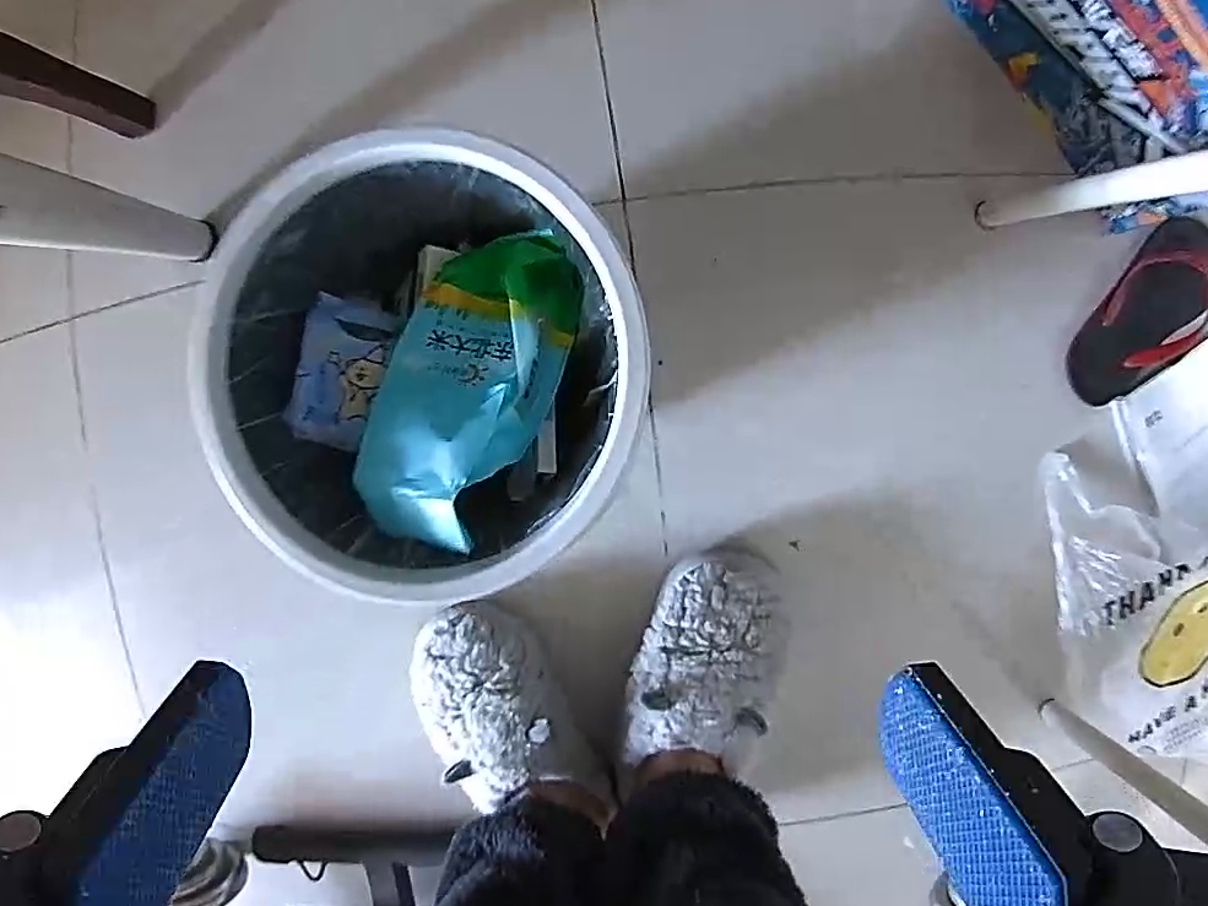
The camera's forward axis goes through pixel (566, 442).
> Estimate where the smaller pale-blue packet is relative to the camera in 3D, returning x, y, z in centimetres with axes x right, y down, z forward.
[-14.4, -4.8, 44.2]
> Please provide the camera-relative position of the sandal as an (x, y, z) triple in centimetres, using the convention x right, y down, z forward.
[54.1, -13.1, 54.4]
